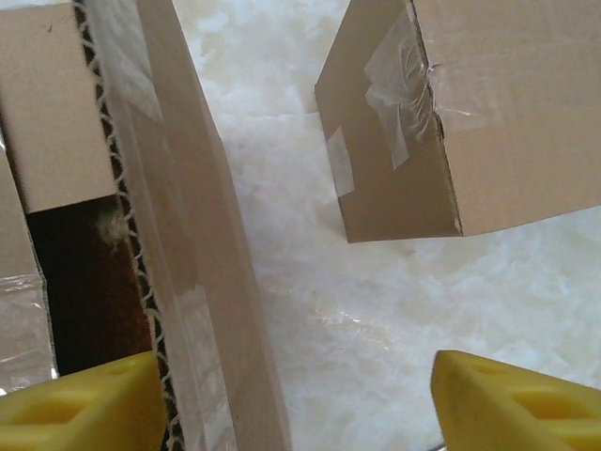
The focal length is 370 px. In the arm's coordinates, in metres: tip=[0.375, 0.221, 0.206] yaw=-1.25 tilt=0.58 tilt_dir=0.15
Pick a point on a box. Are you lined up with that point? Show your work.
Box: at (460, 107)
Spot straight below the gripper: (273, 304)
Gap right in the image ≈ 0.063 m
Gap up in the image ≈ 0.085 m
Image right, in the arm's axes = (cos(yaw), sin(yaw)) = (cos(-1.25), sin(-1.25)) = (0.315, -0.949)
Image up, in the arm's axes = (-sin(yaw), cos(yaw)) = (0.949, 0.315)
Move = gap right * image right + gap up * image up = 0.063 * (0.315, -0.949) + 0.085 * (0.949, 0.315) = (0.101, -0.033) m
New position = tip + move = (0.375, 0.221) + (0.101, -0.033) = (0.476, 0.188) m
Distance to move = sqrt(0.101^2 + (-0.033)^2) = 0.106 m
Lined up (within 0.02 m)? 0.106 >= 0.02, so no
